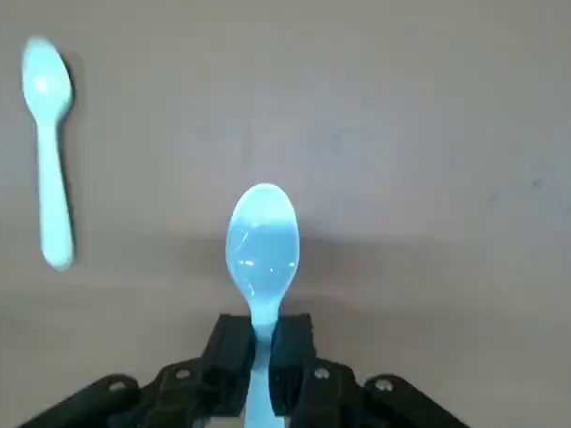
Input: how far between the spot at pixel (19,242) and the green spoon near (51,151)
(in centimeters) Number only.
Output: 7.2
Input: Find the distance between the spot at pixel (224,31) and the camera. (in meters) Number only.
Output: 0.256
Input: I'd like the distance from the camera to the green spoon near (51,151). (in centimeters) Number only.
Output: 25.9
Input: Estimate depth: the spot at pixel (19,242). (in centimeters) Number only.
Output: 26.4
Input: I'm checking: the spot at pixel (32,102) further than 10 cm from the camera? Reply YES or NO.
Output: YES
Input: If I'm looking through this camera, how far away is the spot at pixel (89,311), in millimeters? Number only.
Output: 265
